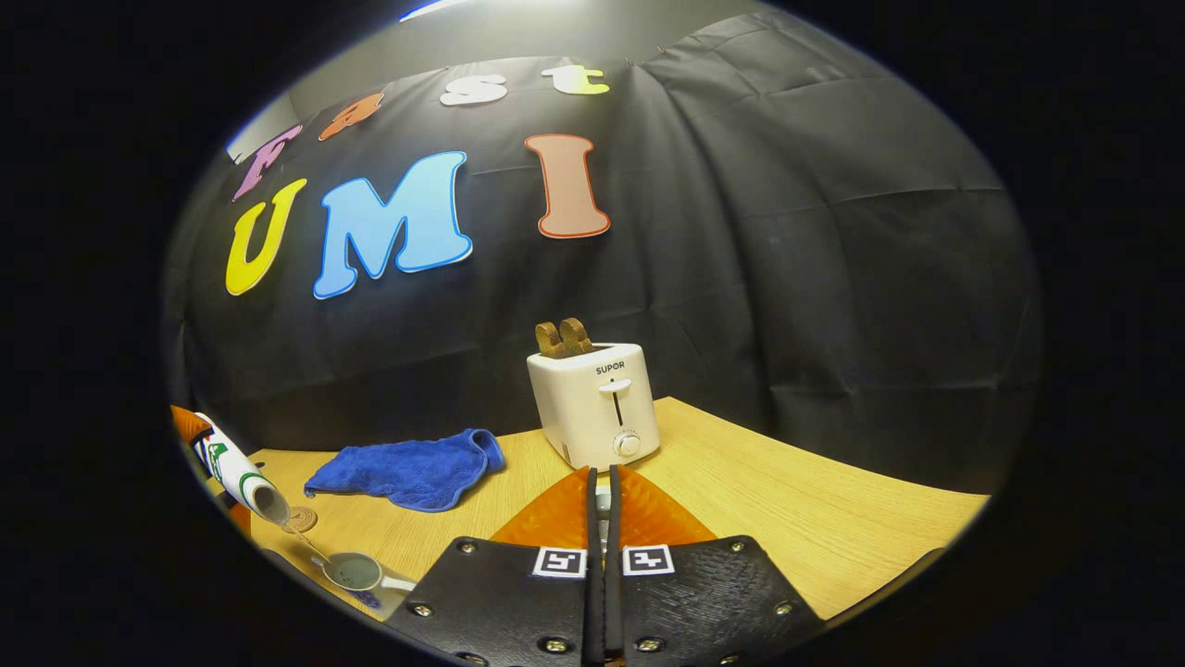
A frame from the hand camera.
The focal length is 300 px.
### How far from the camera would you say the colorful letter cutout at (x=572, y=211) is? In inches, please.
About 23.4in.

